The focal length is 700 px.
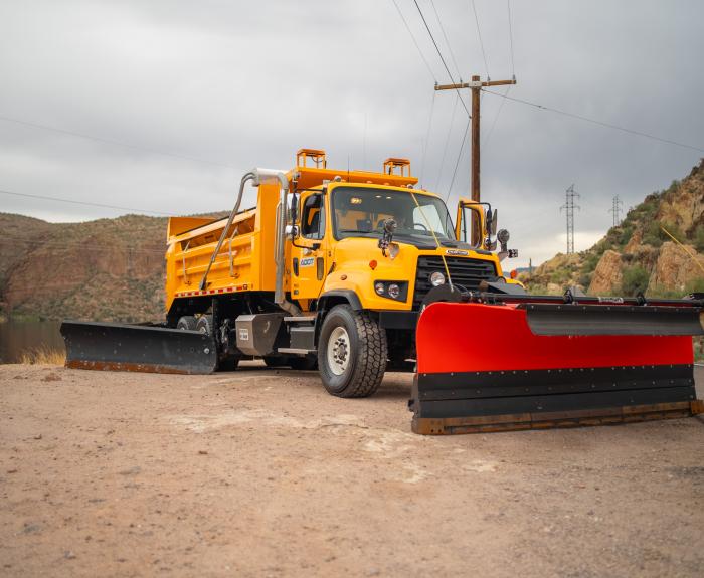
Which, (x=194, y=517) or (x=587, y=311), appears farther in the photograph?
(x=587, y=311)

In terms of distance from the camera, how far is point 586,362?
22.4ft

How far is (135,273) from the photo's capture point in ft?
245

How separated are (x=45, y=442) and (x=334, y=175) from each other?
19.6 feet

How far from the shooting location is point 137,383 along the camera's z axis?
32.1 ft

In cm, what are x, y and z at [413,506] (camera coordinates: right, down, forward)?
(36, 128, 411)

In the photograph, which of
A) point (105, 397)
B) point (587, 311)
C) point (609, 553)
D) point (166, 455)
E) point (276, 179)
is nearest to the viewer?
point (609, 553)

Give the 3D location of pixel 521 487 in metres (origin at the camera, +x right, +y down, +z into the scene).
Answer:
(1.10, 1.28, 4.52)

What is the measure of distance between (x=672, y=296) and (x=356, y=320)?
16.9 m

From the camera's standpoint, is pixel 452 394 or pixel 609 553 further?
pixel 452 394

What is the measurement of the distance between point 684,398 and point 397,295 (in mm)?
3222

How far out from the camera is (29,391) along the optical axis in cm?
850

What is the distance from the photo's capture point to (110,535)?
354cm

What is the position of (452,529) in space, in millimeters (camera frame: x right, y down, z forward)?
(537, 1289, 3746)

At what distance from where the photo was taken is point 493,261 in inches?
334

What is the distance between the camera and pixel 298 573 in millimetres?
3166

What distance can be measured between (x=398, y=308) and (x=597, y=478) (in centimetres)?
345

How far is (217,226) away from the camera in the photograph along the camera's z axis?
12.5 m

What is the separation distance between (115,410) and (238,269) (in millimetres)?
4547

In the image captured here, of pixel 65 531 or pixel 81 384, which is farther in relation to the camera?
pixel 81 384

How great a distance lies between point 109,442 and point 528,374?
12.1 feet

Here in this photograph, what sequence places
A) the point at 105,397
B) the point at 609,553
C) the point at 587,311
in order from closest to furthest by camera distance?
the point at 609,553, the point at 587,311, the point at 105,397

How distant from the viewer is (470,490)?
4.45 meters
